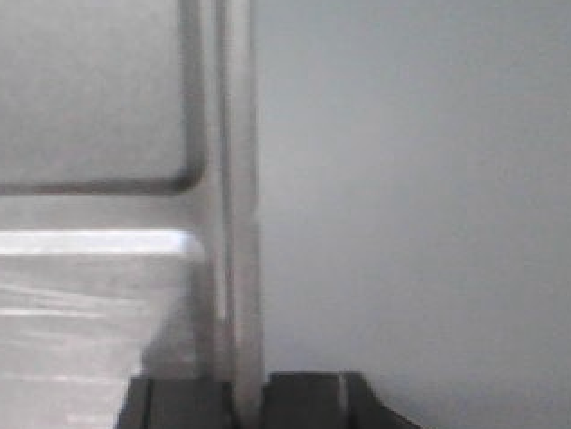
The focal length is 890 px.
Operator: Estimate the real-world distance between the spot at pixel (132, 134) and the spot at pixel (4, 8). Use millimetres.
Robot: 23 mm.
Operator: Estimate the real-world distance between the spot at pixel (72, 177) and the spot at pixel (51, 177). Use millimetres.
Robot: 3 mm.
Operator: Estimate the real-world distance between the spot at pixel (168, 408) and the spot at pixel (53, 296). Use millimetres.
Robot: 35 mm.
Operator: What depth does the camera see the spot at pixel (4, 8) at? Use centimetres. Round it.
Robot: 11 cm.
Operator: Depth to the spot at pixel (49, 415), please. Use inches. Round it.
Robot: 5 in.
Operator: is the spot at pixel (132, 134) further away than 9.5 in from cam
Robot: No.
